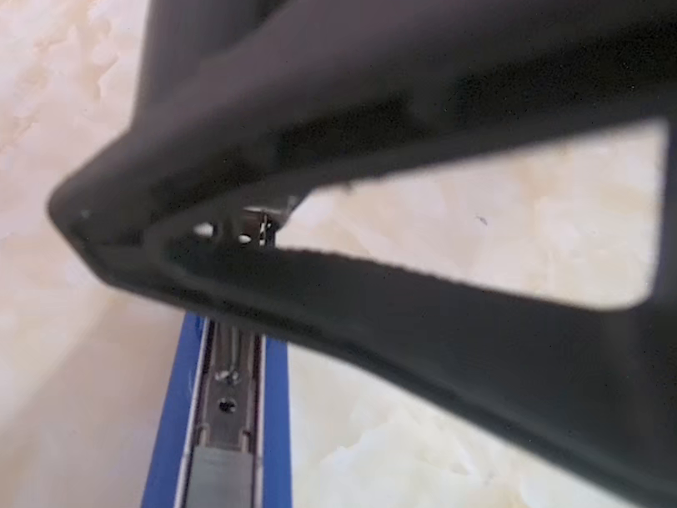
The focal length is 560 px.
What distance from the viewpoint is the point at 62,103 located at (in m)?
0.22

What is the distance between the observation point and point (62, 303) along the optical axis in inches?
7.11

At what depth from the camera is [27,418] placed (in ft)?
0.52

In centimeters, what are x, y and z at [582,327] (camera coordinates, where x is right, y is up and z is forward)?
(2.3, -0.7, 6.3)

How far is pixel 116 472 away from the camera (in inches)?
6.41

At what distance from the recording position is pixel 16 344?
0.551 ft

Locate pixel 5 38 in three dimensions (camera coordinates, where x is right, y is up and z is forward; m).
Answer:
(-0.149, 0.091, 0.224)

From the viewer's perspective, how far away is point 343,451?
0.19 metres

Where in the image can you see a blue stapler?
[229,405]

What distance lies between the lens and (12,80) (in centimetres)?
21.6

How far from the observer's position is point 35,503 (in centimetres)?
15.0
